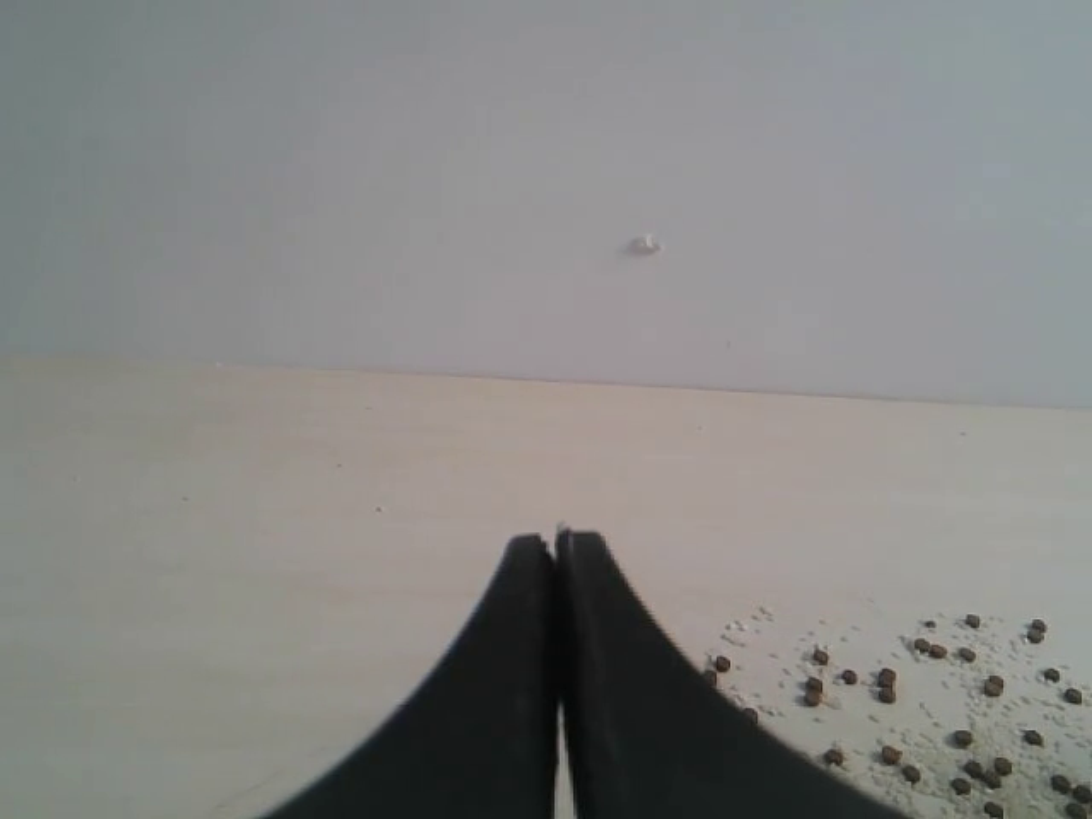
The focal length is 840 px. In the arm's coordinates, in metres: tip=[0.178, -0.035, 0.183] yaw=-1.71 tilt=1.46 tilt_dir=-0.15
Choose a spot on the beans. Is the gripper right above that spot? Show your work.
Beans: at (886, 695)
Going straight down, the gripper lands: below the image
Gap right in the image ≈ 0.194 m
Gap up in the image ≈ 0.202 m
Image right, in the arm's axes = (cos(yaw), sin(yaw)) = (cos(-1.71), sin(-1.71)) = (-0.139, -0.990)
Image up, in the arm's axes = (-sin(yaw), cos(yaw)) = (0.990, -0.139)
Move = gap right × image right + gap up × image up = 0.194 × (-0.139, -0.990) + 0.202 × (0.990, -0.139) = (0.173, -0.220) m
Target = tip + move = (0.178, -0.035) + (0.173, -0.220) = (0.351, -0.255) m
Distance to move = √(0.173² + (-0.220)²) = 0.280 m
Lined up (within 0.02 m)? 0.280 ≥ 0.02, so no
